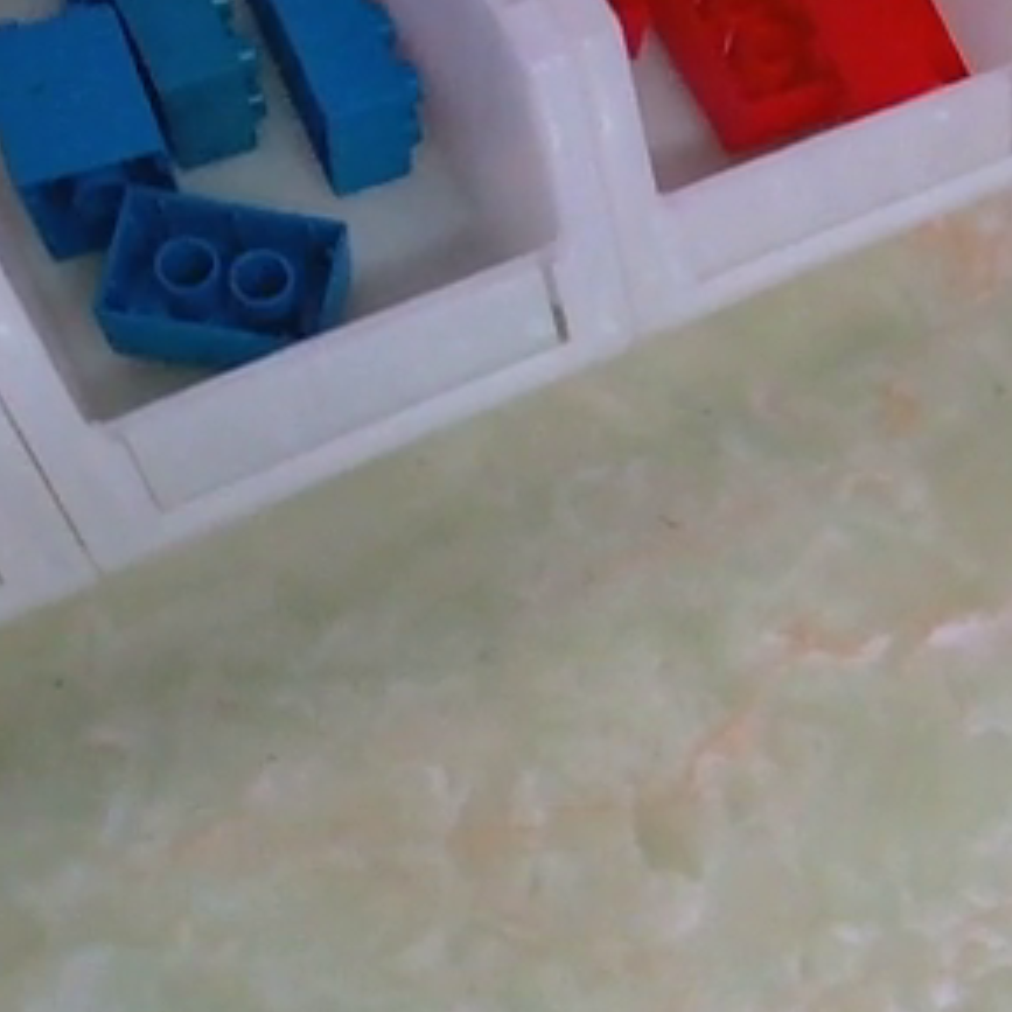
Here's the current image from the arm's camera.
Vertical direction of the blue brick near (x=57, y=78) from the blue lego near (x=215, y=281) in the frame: up
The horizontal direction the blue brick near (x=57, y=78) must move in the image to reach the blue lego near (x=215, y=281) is right.
